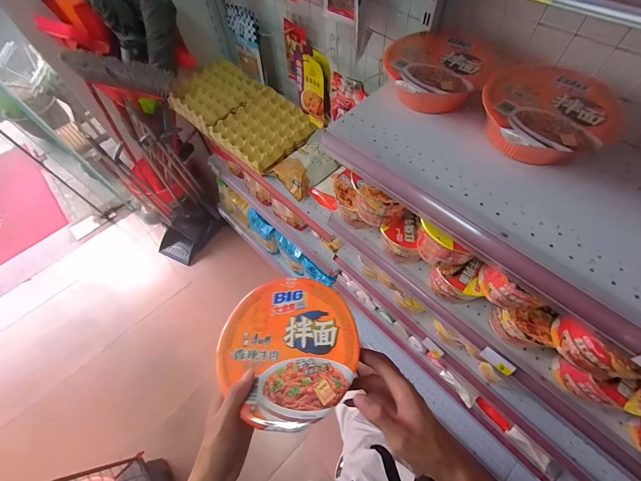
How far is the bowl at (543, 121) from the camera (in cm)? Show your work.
Endpoints: (485, 113), (623, 113)
Physical size ≈ 21.3 cm
Size in the image = 623 - 485 = 138 px
Focal length ≈ 290 px
Distance = focal length * physical size / size in the image = 290 * 21.3 / 138 = 44.8 cm
